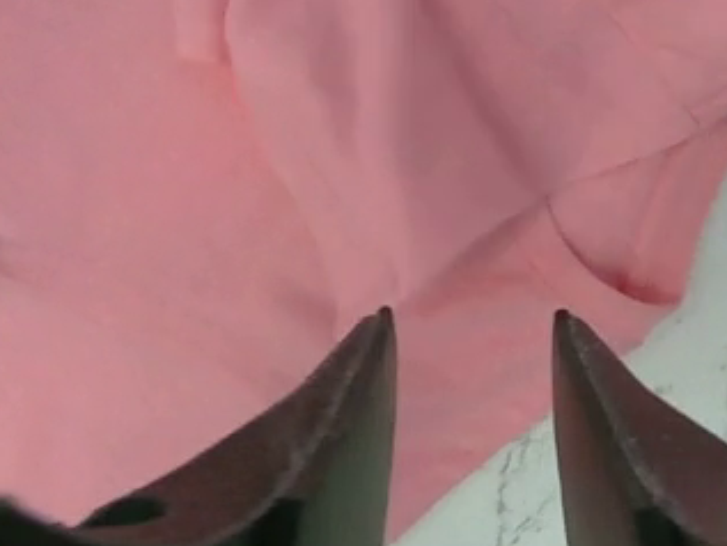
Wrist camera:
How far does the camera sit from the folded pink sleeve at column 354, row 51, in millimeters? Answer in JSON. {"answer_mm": 302}
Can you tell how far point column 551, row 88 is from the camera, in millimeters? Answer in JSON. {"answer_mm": 304}
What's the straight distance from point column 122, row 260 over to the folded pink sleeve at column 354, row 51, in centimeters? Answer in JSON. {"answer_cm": 10.6}
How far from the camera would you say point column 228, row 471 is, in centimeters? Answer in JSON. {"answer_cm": 8.9}
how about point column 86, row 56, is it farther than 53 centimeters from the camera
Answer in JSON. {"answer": false}
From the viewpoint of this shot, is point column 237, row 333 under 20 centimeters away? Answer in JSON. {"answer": false}
